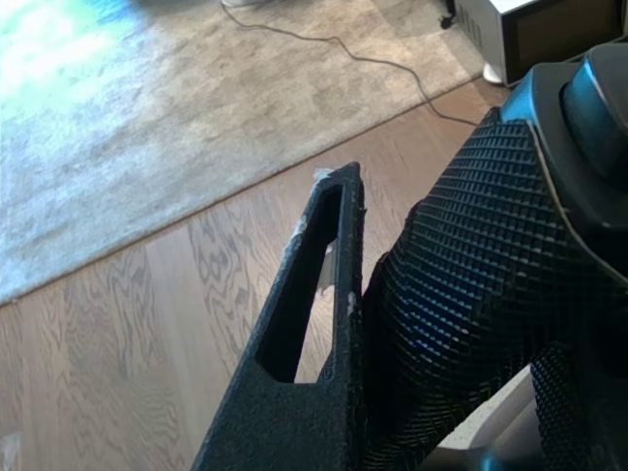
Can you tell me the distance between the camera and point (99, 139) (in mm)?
2142

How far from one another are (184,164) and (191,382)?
27.94 inches

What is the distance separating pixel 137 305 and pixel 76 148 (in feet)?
2.391

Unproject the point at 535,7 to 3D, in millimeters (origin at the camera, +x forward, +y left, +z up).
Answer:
(1418, -533, 555)

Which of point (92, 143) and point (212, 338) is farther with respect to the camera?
point (92, 143)

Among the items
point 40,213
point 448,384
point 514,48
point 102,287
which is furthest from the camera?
point 40,213

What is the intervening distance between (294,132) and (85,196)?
0.702m

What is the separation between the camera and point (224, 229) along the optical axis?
1753 mm

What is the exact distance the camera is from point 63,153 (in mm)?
2167

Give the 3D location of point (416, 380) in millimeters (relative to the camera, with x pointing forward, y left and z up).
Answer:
(99, -17, -23)

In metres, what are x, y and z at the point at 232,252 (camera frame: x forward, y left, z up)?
(1.702, 0.216, -0.041)

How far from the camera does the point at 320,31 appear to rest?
2.049 m

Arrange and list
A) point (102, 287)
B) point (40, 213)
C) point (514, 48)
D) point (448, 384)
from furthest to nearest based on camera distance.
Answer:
1. point (40, 213)
2. point (102, 287)
3. point (514, 48)
4. point (448, 384)

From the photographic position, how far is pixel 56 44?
2552 mm

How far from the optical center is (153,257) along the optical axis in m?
1.788

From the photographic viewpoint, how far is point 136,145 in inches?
81.26

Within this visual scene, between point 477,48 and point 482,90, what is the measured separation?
0.131 metres

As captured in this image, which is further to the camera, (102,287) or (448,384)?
(102,287)

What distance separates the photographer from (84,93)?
2.307 meters

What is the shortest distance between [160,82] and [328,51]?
2.042ft

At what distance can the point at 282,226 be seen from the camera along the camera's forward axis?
1683 millimetres

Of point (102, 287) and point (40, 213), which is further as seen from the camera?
point (40, 213)

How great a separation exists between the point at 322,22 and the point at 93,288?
1112mm
